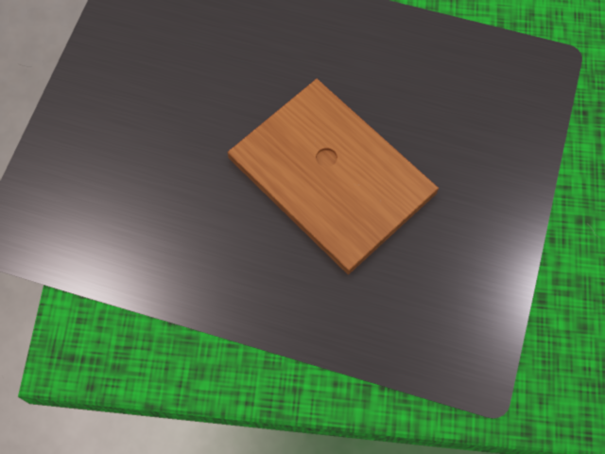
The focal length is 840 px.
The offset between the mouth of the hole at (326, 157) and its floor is 3 mm.
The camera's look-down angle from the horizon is 68 degrees.
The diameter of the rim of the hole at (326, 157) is 15 mm.
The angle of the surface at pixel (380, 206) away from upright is 90 degrees.
